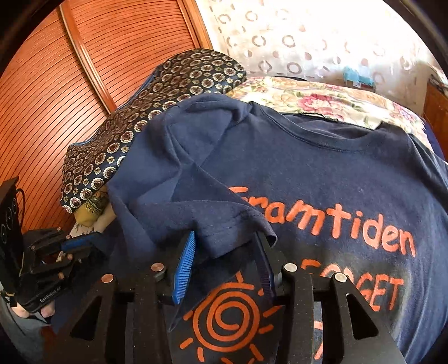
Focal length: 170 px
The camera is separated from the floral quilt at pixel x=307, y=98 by 75.8 cm.
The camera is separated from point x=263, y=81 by 97.5 cm.
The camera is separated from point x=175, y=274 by 7.4 cm.
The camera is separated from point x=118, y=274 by 14.5 cm.
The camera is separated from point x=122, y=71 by 52.7 cm.
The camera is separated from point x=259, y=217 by 12.5 cm.
